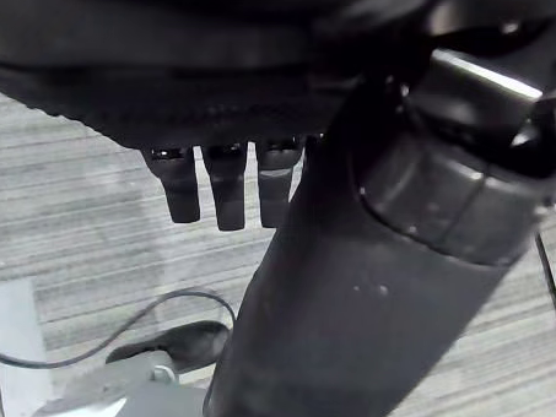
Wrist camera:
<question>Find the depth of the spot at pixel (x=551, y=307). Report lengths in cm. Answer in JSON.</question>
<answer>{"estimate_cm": 78.7}</answer>
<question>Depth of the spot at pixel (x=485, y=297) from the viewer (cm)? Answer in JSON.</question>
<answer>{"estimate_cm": 6.6}</answer>
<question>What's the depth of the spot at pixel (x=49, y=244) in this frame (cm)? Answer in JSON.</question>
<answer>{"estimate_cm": 58.0}</answer>
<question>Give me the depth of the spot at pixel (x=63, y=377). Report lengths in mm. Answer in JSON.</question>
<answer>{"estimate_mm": 533}</answer>
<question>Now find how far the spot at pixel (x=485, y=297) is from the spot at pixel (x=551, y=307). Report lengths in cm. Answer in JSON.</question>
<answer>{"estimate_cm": 91.6}</answer>
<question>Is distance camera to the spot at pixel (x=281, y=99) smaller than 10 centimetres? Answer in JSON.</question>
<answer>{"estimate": true}</answer>
